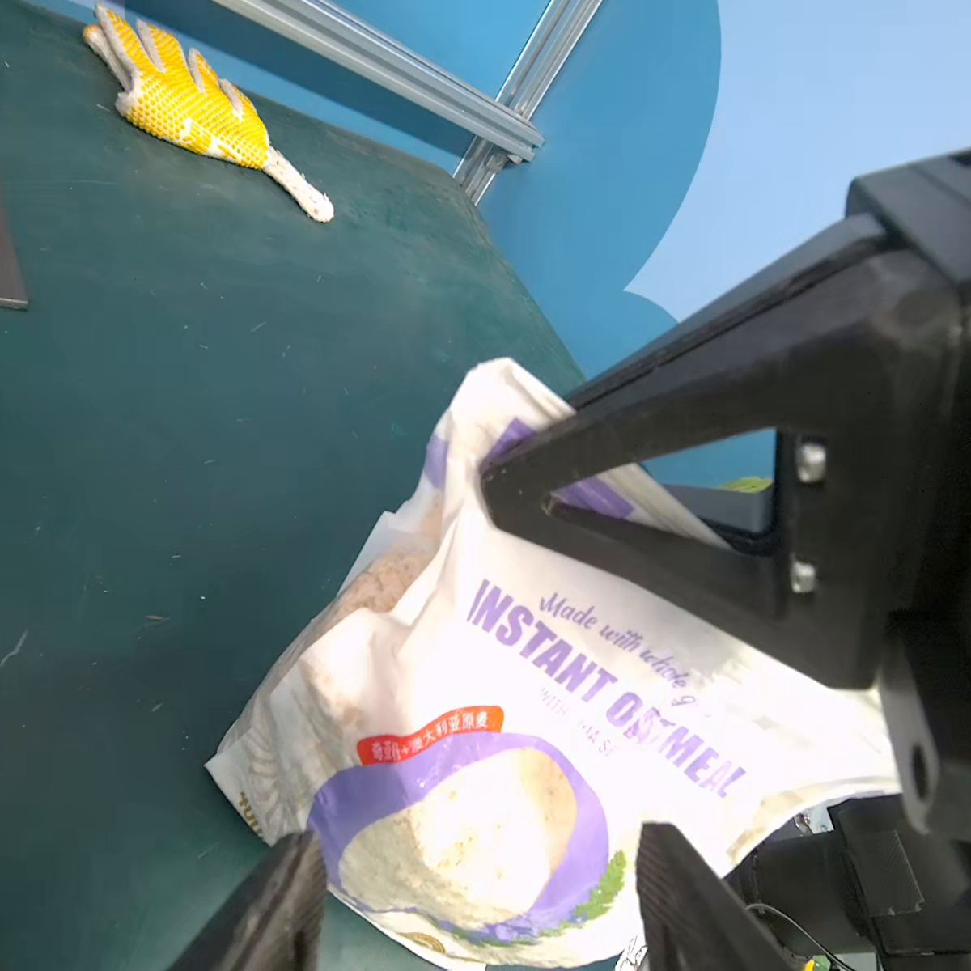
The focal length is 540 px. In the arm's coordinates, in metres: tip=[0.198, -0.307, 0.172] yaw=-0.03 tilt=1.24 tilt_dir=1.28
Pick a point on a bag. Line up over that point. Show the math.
Bag: at (501, 710)
Where the gripper would land: (218, 919)
Gap right in the picture ~ 0.019 m
Gap up in the picture ~ 0.031 m
Picture right, in the arm's axes = (cos(yaw), sin(yaw)) = (cos(-0.03), sin(-0.03)) = (1.000, -0.030)
Picture up, in the arm's axes = (-sin(yaw), cos(yaw)) = (0.030, 1.000)
Move = gap right * picture right + gap up * picture up = 0.019 * (1.000, -0.030) + 0.031 * (0.030, 1.000) = (0.020, 0.030) m
Goal = tip + move = (0.198, -0.307) + (0.020, 0.030) = (0.218, -0.277) m
Length of the move = sqrt(0.020**2 + 0.030**2) = 0.036 m
Lined up already (within 0.02 m)? 0.036 >= 0.02, so no
